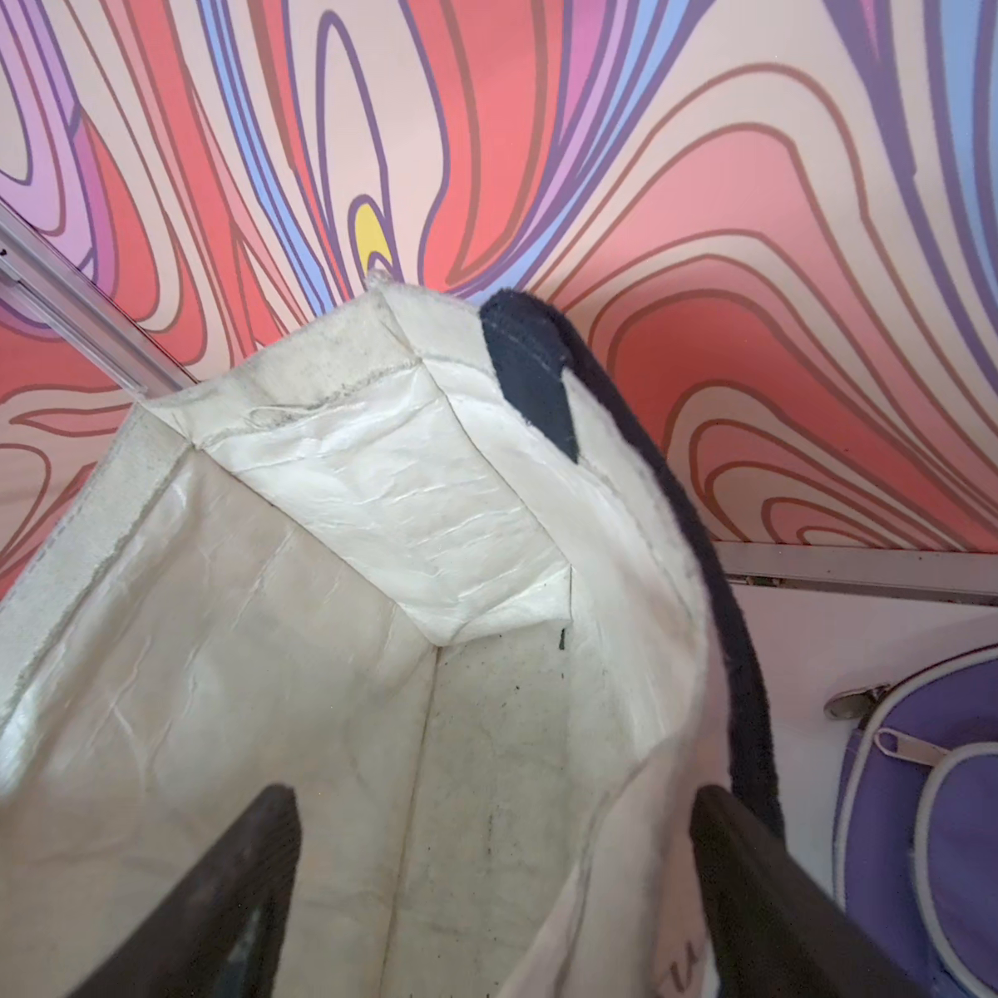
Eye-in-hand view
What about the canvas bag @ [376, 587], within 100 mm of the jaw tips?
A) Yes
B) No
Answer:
B
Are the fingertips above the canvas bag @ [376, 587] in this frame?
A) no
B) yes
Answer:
A
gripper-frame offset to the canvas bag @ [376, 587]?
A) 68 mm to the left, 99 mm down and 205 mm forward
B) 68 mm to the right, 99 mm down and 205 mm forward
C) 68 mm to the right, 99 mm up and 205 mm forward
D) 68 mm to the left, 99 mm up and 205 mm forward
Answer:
A
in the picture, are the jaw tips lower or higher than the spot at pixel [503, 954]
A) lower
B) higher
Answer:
B
